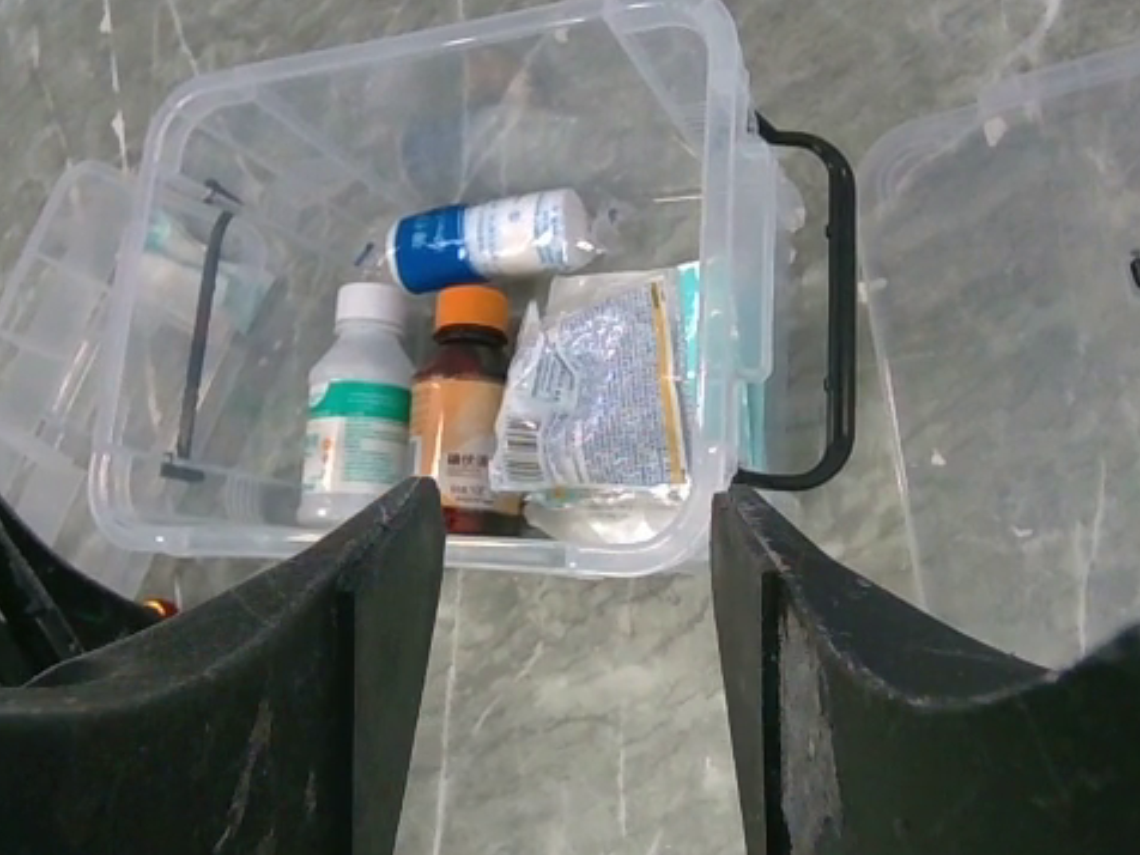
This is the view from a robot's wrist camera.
To move the foil sachet near (x=599, y=391) onto the spot of the white bottle near (x=360, y=408) by the shortest path, which way does it go in the image, right or left?
left

With image x growing to the right, if the target is the white bottle near (x=360, y=408) and the gripper is at the foil sachet near (x=599, y=391), is the error (target x minus gripper x) positive or negative?
negative

